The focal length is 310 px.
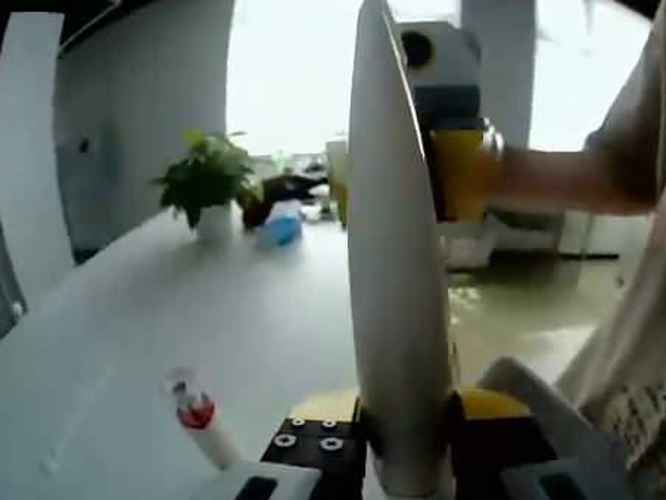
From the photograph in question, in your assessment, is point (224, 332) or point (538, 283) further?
point (538, 283)

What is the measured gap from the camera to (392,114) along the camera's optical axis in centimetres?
7.5

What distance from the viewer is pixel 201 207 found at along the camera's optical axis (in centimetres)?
88.9

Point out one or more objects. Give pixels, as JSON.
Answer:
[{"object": "white table", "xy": [115, 381]}]

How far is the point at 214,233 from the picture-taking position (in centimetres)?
95.3

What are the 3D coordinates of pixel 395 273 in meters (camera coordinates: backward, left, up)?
(-0.080, -0.016, -0.006)

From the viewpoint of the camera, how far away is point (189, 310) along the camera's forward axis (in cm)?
63.9

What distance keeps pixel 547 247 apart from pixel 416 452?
8.730 feet

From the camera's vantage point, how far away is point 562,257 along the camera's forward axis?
2.151 m

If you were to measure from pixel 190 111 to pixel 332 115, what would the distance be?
1141mm

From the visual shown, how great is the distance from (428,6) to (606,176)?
2168 millimetres

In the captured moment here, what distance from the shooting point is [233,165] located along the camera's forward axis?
927mm

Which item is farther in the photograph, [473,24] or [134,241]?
[473,24]

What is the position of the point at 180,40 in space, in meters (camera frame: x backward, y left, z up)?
(-1.886, 1.333, 1.645)

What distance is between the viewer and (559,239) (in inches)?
81.99

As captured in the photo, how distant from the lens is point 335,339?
534mm

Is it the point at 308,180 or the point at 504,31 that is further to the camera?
the point at 504,31

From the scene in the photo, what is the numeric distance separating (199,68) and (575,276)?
343.7cm
